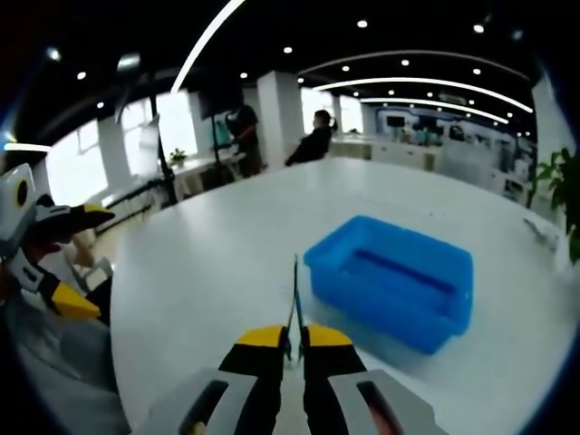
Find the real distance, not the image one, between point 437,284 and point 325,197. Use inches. 14.0 inches
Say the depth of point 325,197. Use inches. 19.3 inches
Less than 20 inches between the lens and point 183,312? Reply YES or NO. YES
